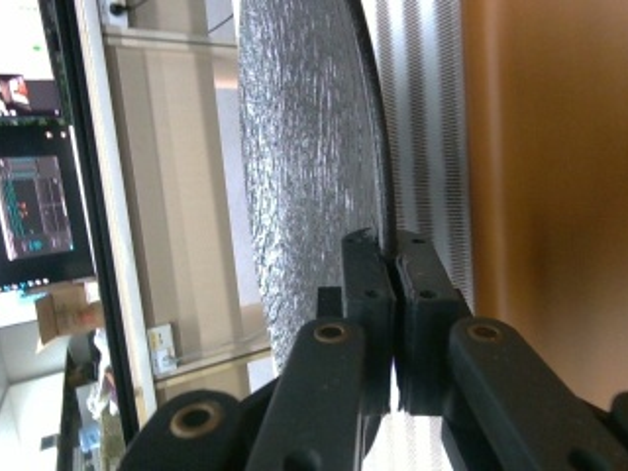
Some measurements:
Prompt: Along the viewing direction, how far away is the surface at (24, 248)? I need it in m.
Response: 1.748 m.

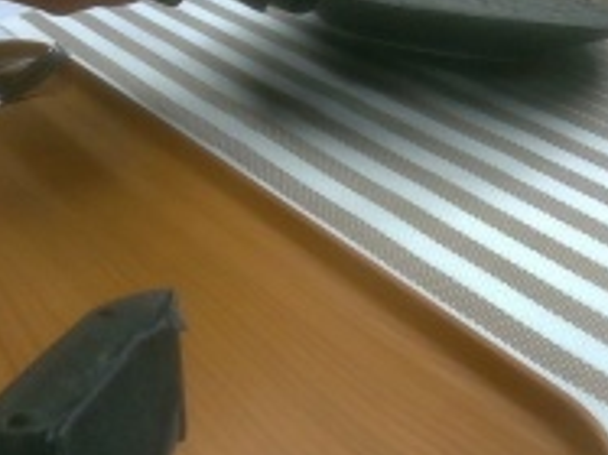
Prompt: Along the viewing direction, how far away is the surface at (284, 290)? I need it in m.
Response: 0.237 m.

